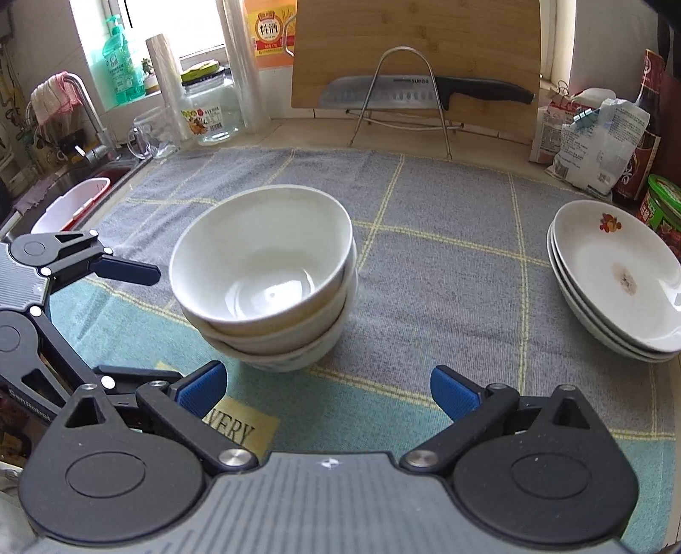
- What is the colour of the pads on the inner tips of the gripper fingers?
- The pads on the gripper fingers are blue.
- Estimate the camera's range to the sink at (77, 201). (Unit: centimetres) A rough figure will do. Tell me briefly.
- Somewhere near 54 cm.
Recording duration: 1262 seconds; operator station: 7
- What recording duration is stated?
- 1262 seconds
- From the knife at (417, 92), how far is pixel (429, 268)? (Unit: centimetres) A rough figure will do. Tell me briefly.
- Straight line: 25 cm.
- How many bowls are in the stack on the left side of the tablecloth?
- Three bowls
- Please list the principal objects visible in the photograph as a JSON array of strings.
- ["stacked bowls", "stacked plates", "knife", "wooden cutting board", "metal wire rack", "glass jar", "glass mug", "green soap bottle", "dark bottle with red label", "faucet", "tablecloth", "robot grippers"]
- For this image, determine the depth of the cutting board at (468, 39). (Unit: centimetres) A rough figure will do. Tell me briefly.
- I'd say 29 cm.
